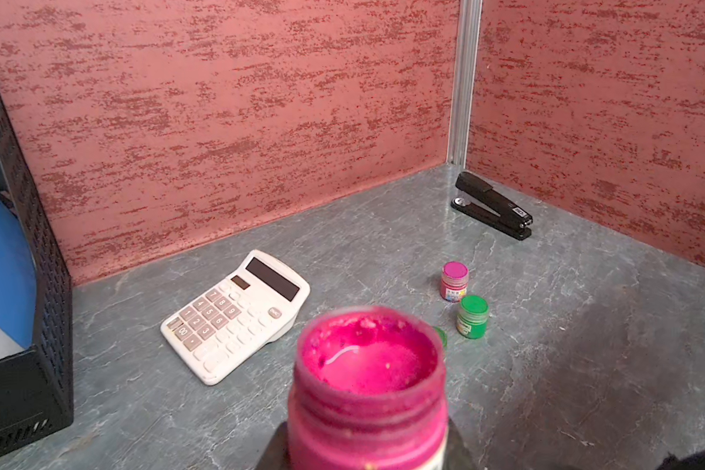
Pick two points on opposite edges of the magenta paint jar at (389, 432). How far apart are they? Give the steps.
True size ≈ 2.8 cm
Endpoints: (288, 432), (446, 432)
Size in pixels = 446 − 288 = 158 px
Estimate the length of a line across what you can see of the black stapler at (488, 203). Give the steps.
True size ≈ 13.2 cm
Endpoints: (458, 189), (530, 223)
Size in pixels = √((530 − 458)² + (223 − 189)²) = 80 px
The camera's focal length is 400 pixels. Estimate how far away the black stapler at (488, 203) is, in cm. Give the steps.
Distance from the camera = focal length × true size ÷ size in pixels = 400 × 13.2 ÷ 80 = 66.0 cm
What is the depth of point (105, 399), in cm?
38.9
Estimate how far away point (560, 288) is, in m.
0.528
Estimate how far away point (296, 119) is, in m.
0.685
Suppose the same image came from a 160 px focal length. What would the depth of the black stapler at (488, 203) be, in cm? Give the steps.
Distance from the camera = focal length × true size ÷ size in pixels = 160 × 13.2 ÷ 80 = 26.4 cm
